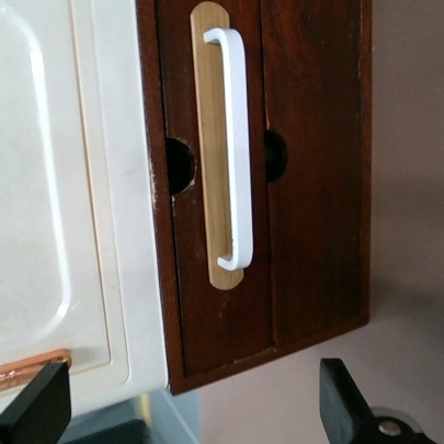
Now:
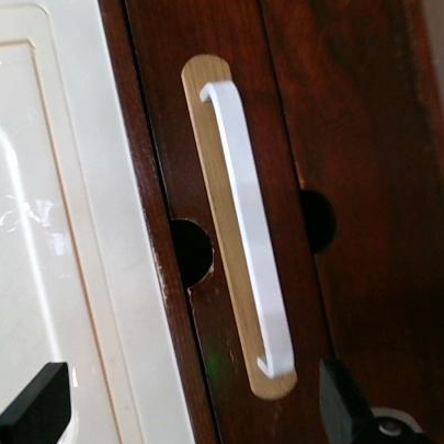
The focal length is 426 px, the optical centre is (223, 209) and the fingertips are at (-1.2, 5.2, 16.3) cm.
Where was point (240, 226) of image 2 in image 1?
[229, 150]
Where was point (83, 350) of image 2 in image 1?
[83, 237]
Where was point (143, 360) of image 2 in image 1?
[130, 250]
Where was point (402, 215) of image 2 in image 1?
[333, 163]
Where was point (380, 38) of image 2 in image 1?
[340, 21]
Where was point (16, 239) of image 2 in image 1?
[34, 132]
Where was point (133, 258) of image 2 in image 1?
[132, 164]
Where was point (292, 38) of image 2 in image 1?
[277, 5]
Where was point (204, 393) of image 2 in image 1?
[174, 280]
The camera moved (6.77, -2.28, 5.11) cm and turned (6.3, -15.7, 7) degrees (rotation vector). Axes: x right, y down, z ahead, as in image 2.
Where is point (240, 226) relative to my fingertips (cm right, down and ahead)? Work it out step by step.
Same point in image 1: (229, 150)
Lens distortion: small
With the camera's turn undone = (229, 150) rotated by (-6.3, 15.7, -7) degrees = (344, 188)
Shift in x = 344 − 240 = 104 px
Pixels from centre = 344 − 223 = 121 px
Depth = (focal length × move right − pixels from centre × move ahead) / shift = (426 × 6.77 − 121 × 5.11) / 104 = (2884.02 − 618.31) / 104 = 2265.71 / 104 = 21.8 cm
Right of the camera = (x − centre x) × depth / focal length = (240 − 223) × 21.8 / 426 = 0.9 cm
Down from the camera = (y − centre y) × depth / focal length = (226 − 209) × 21.8 / 426 = 0.9 cm
From the fingertips = (right, down, depth) − fingertips = (0.9, 0.9, 21.8) − (-1.2, 5.2, 16.3) = (2.1, -4.3, 5.5) cm
Would the fingertips close on that exact spot? no
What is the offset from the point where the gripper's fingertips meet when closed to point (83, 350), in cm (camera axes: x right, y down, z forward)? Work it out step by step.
Same point in image 1: (83, 237)
Lens distortion: small
With the camera's turn undone = (83, 237) rotated by (-6.3, 15.7, -7) degrees = (210, 292)
Shift in x = 210 − 83 = 127 px
Pixels from centre = 210 − 223 = -13 px
Depth = (focal length × move right − pixels from centre × move ahead) / shift = (426 × 6.77 − (-13) × 5.11) / 127 = (2884.02 − (-66.43)) / 127 = 2950.45 / 127 = 23.2 cm
Right of the camera = (x − centre x) × depth / focal length = (83 − 223) × 23.2 / 426 = -7.6 cm
Down from the camera = (y − centre y) × depth / focal length = (350 − 209) × 23.2 / 426 = 7.7 cm
From the fingertips = (right, down, depth) − fingertips = (-7.6, 7.7, 23.2) − (-1.2, 5.2, 16.3) = (-6.4, 2.5, 6.9) cm
Would the fingertips close on that exact spot? no
